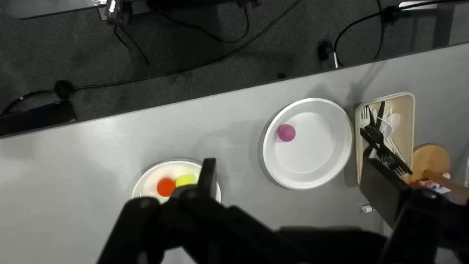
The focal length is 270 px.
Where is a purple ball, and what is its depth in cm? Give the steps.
Position in the image: (285, 131)
Endpoints: (277, 133), (295, 133)
Apparent span = 295 - 277 = 18 px
Actual span ≈ 4.0 cm
Depth = focal length * actual span / apparent span = 270 * 4.0 / 18 = 60.0 cm
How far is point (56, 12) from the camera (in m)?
0.492
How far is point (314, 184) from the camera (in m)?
0.663
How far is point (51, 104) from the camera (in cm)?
113.7
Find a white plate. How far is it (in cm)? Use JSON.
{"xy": [306, 160], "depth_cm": 66.1}
